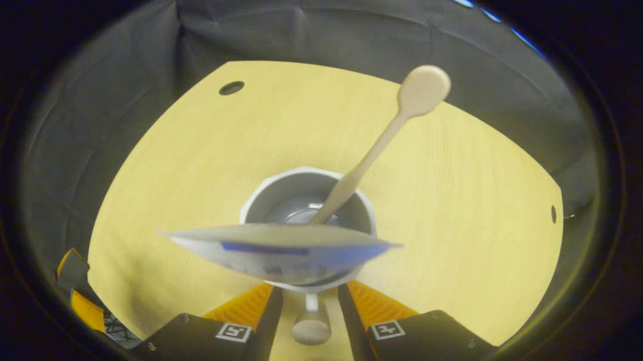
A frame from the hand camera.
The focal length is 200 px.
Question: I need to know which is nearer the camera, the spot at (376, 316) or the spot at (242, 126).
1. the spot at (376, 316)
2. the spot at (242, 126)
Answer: 1

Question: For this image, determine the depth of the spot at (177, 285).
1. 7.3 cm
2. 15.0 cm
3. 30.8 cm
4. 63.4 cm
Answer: 2

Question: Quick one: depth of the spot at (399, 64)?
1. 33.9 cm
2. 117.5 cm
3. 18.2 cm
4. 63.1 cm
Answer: 1

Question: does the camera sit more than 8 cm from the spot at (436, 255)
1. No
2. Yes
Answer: 2

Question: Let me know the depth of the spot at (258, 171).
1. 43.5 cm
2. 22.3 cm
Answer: 2

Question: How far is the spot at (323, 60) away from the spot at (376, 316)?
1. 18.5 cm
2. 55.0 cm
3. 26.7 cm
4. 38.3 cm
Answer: 2

